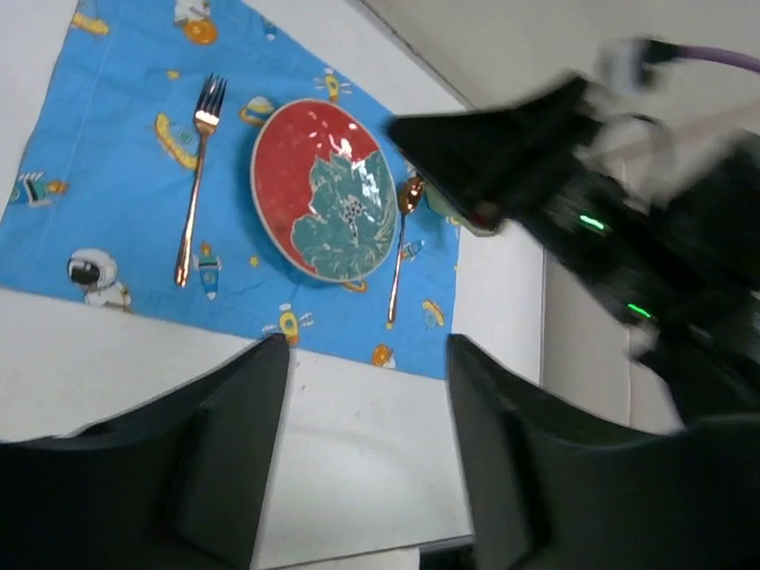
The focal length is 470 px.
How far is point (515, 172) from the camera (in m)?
0.278
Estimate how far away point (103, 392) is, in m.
0.378
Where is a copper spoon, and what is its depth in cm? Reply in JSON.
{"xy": [410, 196], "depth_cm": 66.3}
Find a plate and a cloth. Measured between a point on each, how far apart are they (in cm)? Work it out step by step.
Plate: pixel (323, 190), depth ≈ 55.2 cm
Cloth: pixel (93, 220), depth ≈ 38.3 cm
Offset across the image ≈ 18.1 cm
Depth offset = 55.2 - 38.3 = 16.9 cm
Straight-line distance = √(offset across the image² + depth offset²) = √(18.1² + 16.9²) = 24.8 cm
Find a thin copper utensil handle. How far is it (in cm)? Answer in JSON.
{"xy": [183, 258], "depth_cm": 43.3}
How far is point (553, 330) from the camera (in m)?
0.977
